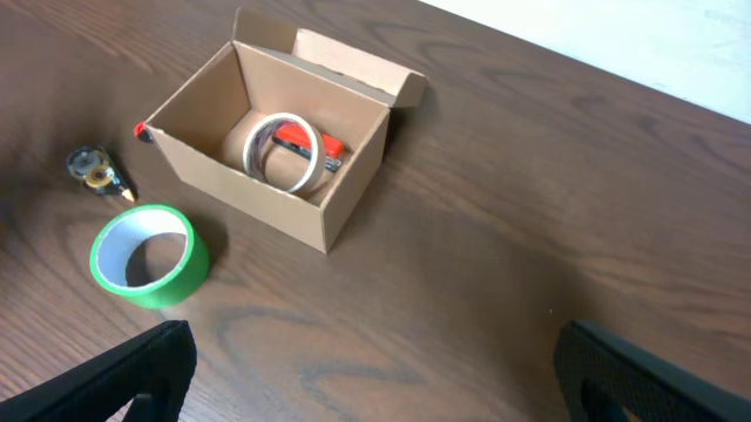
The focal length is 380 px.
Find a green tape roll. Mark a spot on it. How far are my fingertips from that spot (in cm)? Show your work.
Where the fingertips would meet: pixel (371, 349), depth ≈ 9.5 cm
Green tape roll: pixel (144, 222), depth ≈ 37.4 cm
Forward = object depth − fingertip depth = 37.4 − 9.5 = 27.9 cm
Right of the fingertips ≈ -22.4 cm
Down from the fingertips ≈ -2.2 cm
Total distance = √(forward² + right² + down²) = √(27.9² + (-22.4)² + (-2.2)²) = 35.8 cm
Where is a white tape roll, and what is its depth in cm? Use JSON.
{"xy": [266, 127], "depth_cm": 41.7}
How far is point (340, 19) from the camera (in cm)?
58.9
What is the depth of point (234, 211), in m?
0.42
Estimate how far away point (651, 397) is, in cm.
6.3
